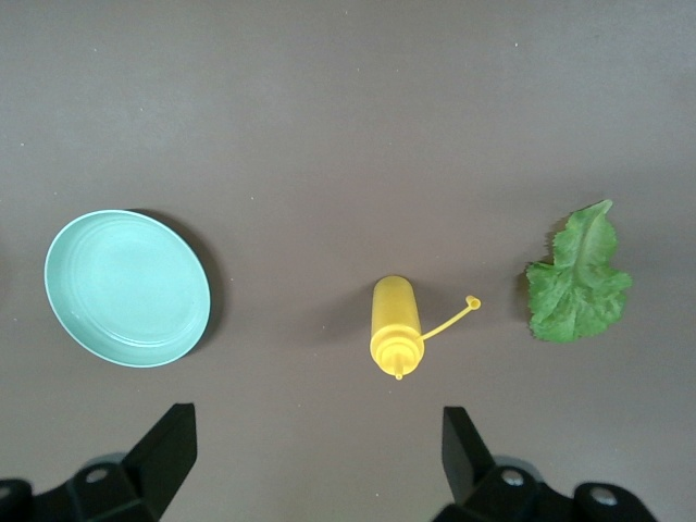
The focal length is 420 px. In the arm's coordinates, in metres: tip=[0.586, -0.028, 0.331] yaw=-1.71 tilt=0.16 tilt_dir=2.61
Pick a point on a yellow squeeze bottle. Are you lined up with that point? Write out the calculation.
Yellow squeeze bottle: at (397, 345)
Where the gripper would land: (356, 238)
Gap right in the image ~ 0.040 m
Gap up in the image ~ -0.060 m
Image right, in the arm's axes = (cos(yaw), sin(yaw)) = (cos(-1.71), sin(-1.71)) = (-0.139, -0.990)
Image up, in the arm's axes = (-sin(yaw), cos(yaw)) = (0.990, -0.139)
Move = gap right * image right + gap up * image up = 0.040 * (-0.139, -0.990) + (-0.060) * (0.990, -0.139) = (-0.065, -0.031) m
New position = tip + move = (0.586, -0.028) + (-0.065, -0.031) = (0.521, -0.059) m
Length of the move = sqrt((-0.065)**2 + (-0.031)**2) = 0.072 m
Lined up (within 0.02 m)? 0.072 >= 0.02, so no
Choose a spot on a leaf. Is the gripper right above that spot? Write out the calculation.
Leaf: at (576, 293)
Where the gripper would land: (356, 238)
Gap right in the image ~ 0.253 m
Gap up in the image ~ -0.063 m
Image right, in the arm's axes = (cos(yaw), sin(yaw)) = (cos(-1.71), sin(-1.71)) = (-0.139, -0.990)
Image up, in the arm's axes = (-sin(yaw), cos(yaw)) = (0.990, -0.139)
Move = gap right * image right + gap up * image up = 0.253 * (-0.139, -0.990) + (-0.063) * (0.990, -0.139) = (-0.098, -0.242) m
New position = tip + move = (0.586, -0.028) + (-0.098, -0.242) = (0.488, -0.270) m
Length of the move = sqrt((-0.098)**2 + (-0.242)**2) = 0.261 m
Lined up (within 0.02 m)? 0.261 >= 0.02, so no
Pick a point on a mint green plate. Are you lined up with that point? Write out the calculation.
Mint green plate: at (126, 285)
Where the gripper would land: (356, 238)
Gap right in the image ~ -0.281 m
Gap up in the image ~ -0.057 m
Image right, in the arm's axes = (cos(yaw), sin(yaw)) = (cos(-1.71), sin(-1.71)) = (-0.139, -0.990)
Image up, in the arm's axes = (-sin(yaw), cos(yaw)) = (0.990, -0.139)
Move = gap right * image right + gap up * image up = -0.281 * (-0.139, -0.990) + (-0.057) * (0.990, -0.139) = (-0.017, 0.286) m
New position = tip + move = (0.586, -0.028) + (-0.017, 0.286) = (0.569, 0.258) m
Length of the move = sqrt((-0.017)**2 + 0.286**2) = 0.287 m
Lined up (within 0.02 m)? 0.287 >= 0.02, so no
